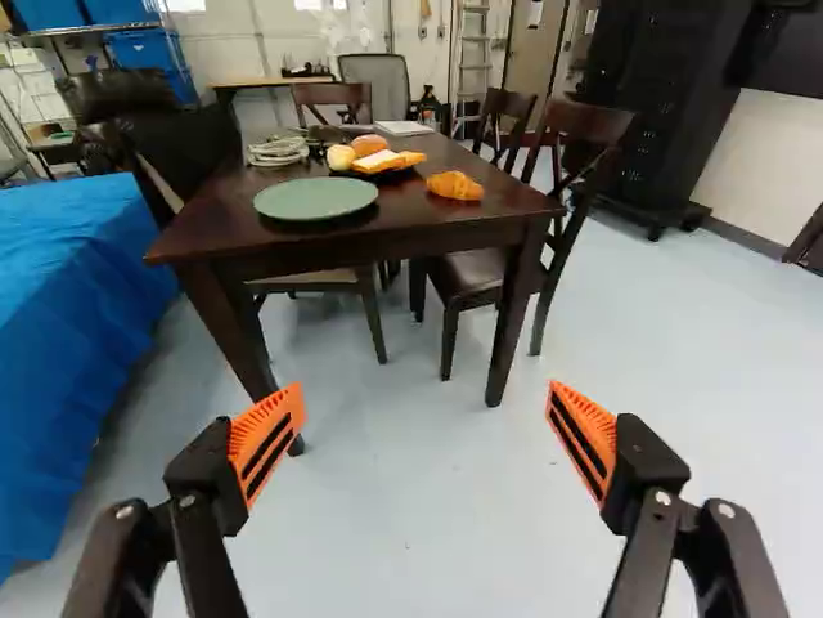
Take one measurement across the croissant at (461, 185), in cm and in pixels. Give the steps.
Actual size ≈ 13.2 cm
Opposite edges: (426, 181), (483, 189)
Apparent size = √((483 - 426)² + (189 - 181)²) = 58 px
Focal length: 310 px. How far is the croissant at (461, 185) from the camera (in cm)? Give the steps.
Distance = focal length × actual size / apparent size = 310 × 13.2 / 58 = 70.6 cm
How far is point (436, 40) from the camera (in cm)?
374.9
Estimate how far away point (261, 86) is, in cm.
334.8
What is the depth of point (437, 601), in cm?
67.6
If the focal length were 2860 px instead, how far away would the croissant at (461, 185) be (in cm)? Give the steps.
Distance = focal length × actual size / apparent size = 2860 × 13.2 / 58 = 650.9 cm
